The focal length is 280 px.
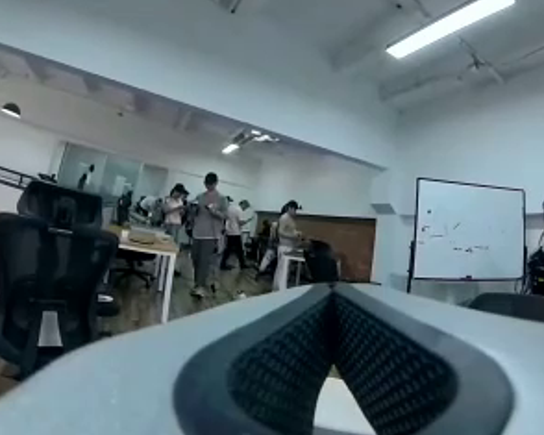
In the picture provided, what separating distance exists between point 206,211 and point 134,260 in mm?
1220

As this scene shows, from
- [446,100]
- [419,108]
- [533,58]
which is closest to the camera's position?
[533,58]

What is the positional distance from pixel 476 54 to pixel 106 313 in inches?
146.59

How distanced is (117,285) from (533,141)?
5.013m

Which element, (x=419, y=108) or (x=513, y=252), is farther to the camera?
(x=419, y=108)

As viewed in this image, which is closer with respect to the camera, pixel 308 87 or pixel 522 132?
pixel 522 132

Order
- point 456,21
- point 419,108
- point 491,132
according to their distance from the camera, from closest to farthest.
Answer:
1. point 456,21
2. point 491,132
3. point 419,108

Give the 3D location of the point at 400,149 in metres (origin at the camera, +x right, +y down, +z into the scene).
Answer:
(1.853, -0.949, 3.649)

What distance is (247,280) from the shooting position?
16.626 feet

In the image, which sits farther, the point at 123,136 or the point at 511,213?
the point at 123,136

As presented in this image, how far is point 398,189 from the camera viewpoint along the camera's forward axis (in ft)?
11.901

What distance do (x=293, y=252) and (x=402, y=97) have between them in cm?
277.6

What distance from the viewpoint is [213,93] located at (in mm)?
2676

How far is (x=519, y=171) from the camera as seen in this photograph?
2165 millimetres

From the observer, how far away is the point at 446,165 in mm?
2963

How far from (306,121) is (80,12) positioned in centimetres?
268.8

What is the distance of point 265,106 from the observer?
2.914m

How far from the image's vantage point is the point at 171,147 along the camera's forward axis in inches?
199.18

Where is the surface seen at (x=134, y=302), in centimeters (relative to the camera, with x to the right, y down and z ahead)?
(-151.1, 96.5, 305.1)

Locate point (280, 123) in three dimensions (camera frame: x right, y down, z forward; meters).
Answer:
(0.076, -1.051, 3.003)

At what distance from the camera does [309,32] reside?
112.64 inches

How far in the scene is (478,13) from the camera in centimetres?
129.5

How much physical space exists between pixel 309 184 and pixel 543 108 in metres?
4.178
